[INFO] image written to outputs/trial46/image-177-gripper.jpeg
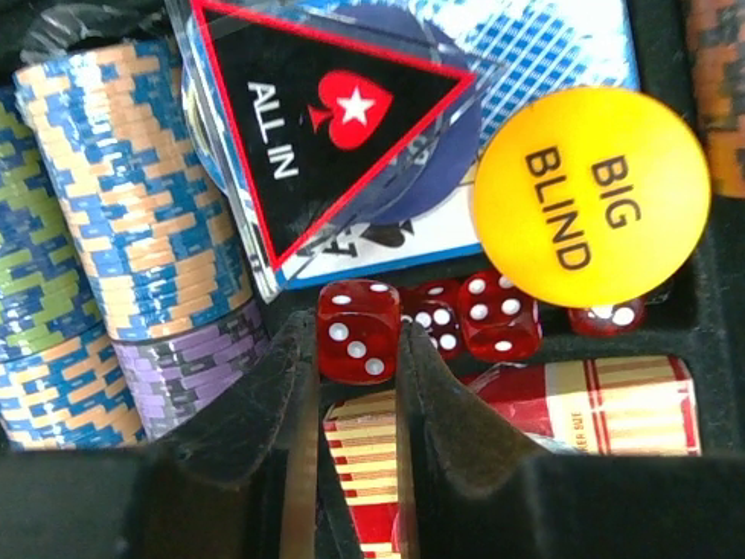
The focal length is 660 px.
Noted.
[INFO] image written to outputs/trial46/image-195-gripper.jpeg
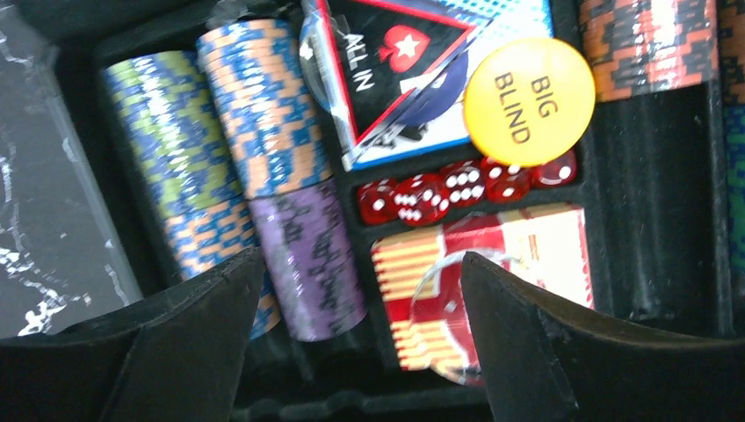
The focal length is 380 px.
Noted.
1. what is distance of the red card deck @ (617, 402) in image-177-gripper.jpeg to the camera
15.2 cm
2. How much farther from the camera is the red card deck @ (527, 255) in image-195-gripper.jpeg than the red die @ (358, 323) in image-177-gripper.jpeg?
2.2 cm
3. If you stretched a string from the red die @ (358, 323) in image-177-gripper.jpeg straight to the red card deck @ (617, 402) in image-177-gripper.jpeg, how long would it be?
6.4 cm
